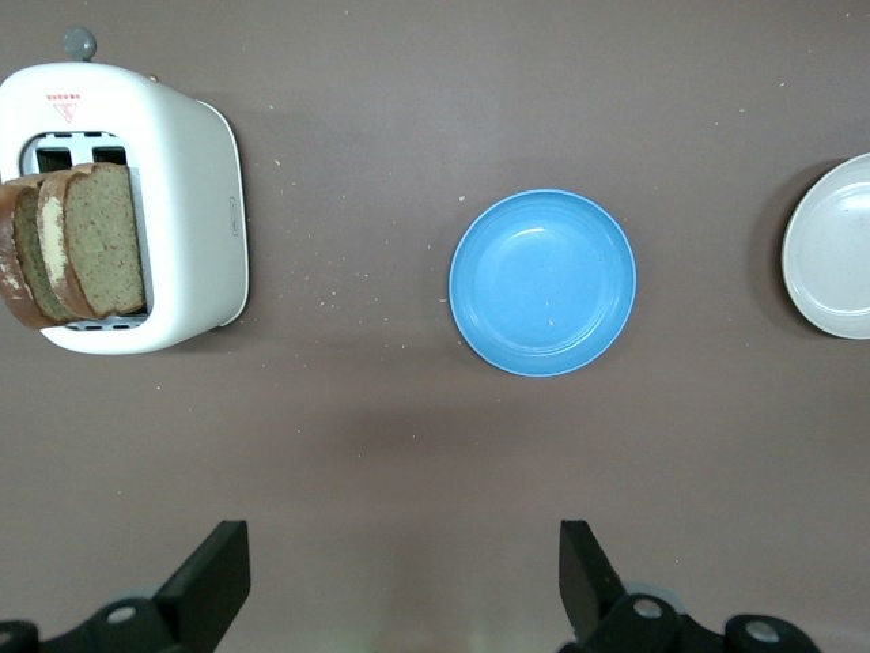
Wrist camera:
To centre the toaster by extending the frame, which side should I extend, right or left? left
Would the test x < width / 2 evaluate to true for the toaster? yes
